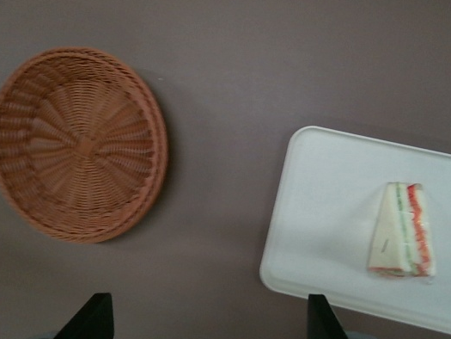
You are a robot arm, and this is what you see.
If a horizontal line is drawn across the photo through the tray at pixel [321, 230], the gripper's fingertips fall below it.
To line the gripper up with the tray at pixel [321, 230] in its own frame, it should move 14.4 centimeters right and 6.6 centimeters down.
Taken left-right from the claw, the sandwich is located 24.3 centimeters right.
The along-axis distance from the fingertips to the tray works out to 34.6 centimeters.
